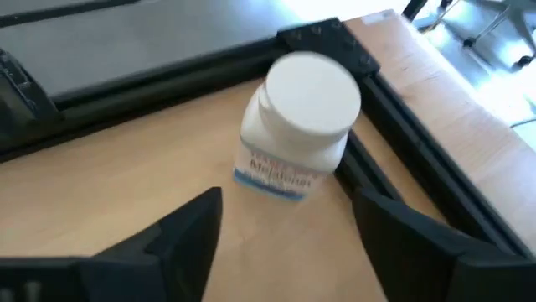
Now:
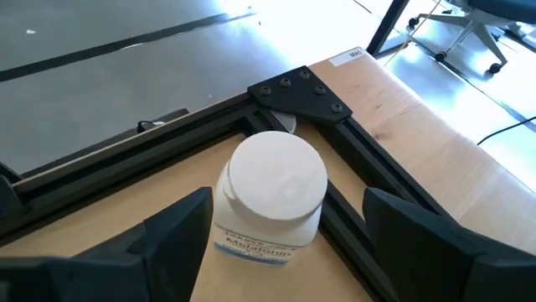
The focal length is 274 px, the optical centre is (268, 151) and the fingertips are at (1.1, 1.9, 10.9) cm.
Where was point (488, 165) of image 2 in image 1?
[510, 139]
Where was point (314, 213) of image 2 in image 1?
[340, 140]
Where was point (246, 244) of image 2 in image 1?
[269, 169]
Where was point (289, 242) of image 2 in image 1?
[312, 165]
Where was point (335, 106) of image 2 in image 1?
[364, 59]
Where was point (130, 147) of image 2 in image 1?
[152, 75]
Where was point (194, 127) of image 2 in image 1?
[217, 65]
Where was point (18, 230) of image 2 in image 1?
[53, 137]
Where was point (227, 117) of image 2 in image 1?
[252, 58]
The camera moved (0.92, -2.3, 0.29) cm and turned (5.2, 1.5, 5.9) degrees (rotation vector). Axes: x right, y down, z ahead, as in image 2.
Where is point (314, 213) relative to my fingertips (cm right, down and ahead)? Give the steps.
Match in image 1: (340, 140)
Lens distortion: small
Corrected for the turn = (340, 140) rotated by (-5.2, -1.5, -5.9) degrees = (332, 158)
Disparity in y = 158 - 213 = -55 px
Pixels from centre = 158 - 151 = 7 px
Depth = (focal length * move down - pixels from centre * move ahead) / disparity = (274 * (-2.3) - 7 * 0.29) / (-55) = (-630.2 - 2.03) / (-55) = -632.23 / (-55) = 11.5 cm
Right of the camera = (x - centre x) * depth / focal length = (314 - 268) * 11.5 / 274 = 1.9 cm
Down from the camera = (y - centre y) * depth / focal length = (213 - 151) * 11.5 / 274 = 2.6 cm
From the fingertips = (right, down, depth) - fingertips = (1.9, 2.6, 11.5) - (1.1, 1.9, 10.9) = (0.8, 0.7, 0.6) cm
Between the fingers? yes
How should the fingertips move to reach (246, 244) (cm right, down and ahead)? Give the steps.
Match in image 1: (269, 169)
Lens distortion: small
Corrected for the turn = (269, 169) rotated by (-5.2, -1.5, -5.9) degrees = (265, 194)
Disparity in y = 194 - 244 = -50 px
Pixels from centre = 194 - 151 = 43 px
Depth = (focal length * move down - pixels from centre * move ahead) / disparity = (274 * (-2.3) - 43 * 0.29) / (-50) = (-630.2 - 12.47) / (-50) = -642.67 / (-50) = 12.9 cm
Right of the camera = (x - centre x) * depth / focal length = (246 - 268) * 12.9 / 274 = -1.0 cm
Down from the camera = (y - centre y) * depth / focal length = (244 - 151) * 12.9 / 274 = 4.4 cm
From the fingertips = (right, down, depth) - fingertips = (-1.0, 4.4, 12.9) - (1.1, 1.9, 10.9) = (-2.1, 2.5, 2.0) cm
Between the fingers? no
